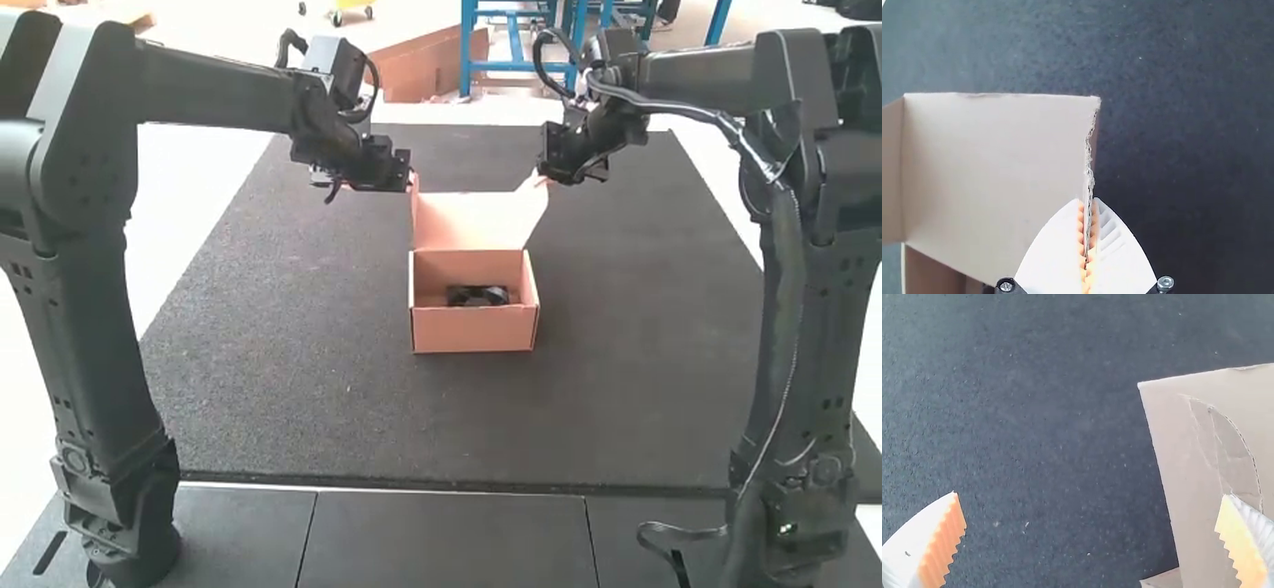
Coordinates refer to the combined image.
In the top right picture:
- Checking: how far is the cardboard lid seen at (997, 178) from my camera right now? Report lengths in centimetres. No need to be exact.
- 20 centimetres, roughly.
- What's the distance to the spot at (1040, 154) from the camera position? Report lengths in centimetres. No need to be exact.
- About 18 centimetres from the camera.
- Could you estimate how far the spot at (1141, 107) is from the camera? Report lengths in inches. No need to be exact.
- The depth is 11 inches.
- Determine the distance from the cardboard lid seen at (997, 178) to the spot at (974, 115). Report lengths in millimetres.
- About 42 millimetres.
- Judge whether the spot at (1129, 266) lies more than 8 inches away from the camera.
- No.
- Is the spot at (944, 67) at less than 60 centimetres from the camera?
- Yes.
